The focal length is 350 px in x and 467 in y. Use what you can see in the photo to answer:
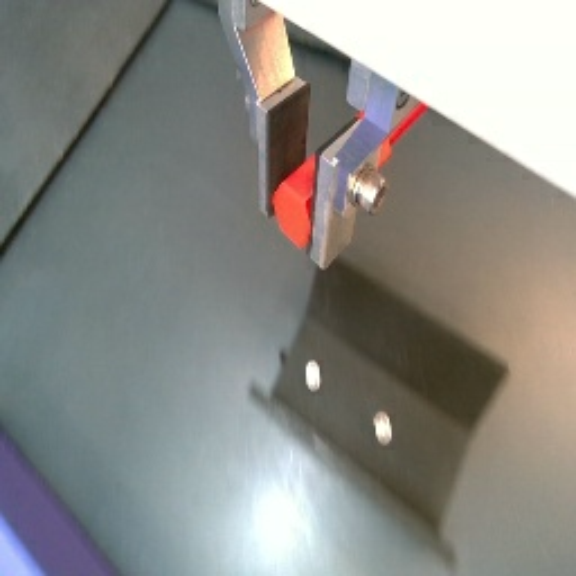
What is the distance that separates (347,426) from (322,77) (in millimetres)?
233

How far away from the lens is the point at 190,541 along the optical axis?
0.231m

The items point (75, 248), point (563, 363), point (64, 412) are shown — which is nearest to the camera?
point (563, 363)

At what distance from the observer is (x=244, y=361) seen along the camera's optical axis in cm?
26.0

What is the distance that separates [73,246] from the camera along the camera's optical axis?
31.6cm

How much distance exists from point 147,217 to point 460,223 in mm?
257

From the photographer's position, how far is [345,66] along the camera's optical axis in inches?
12.70

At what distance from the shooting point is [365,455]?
221 mm

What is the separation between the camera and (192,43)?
14.37 inches

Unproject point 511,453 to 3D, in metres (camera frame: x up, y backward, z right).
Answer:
(-0.075, -0.215, 0.142)

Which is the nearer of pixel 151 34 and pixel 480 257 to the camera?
pixel 480 257

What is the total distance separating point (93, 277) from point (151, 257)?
0.054 m

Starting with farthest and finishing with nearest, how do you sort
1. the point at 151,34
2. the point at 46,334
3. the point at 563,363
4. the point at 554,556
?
the point at 151,34 → the point at 46,334 → the point at 563,363 → the point at 554,556

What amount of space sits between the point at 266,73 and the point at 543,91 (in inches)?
3.49

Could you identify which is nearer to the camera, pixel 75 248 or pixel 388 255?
pixel 388 255

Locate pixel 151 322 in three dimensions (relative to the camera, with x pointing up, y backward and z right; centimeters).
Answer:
(-1.9, -28.1, -10.3)

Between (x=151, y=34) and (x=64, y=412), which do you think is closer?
(x=64, y=412)

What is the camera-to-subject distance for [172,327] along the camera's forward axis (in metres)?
0.277

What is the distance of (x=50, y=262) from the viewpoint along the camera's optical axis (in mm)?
315

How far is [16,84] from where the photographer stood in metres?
0.317

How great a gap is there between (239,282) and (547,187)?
0.237m

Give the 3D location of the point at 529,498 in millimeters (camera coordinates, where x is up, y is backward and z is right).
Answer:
(-92, -207, 147)

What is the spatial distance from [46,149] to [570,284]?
44.3cm
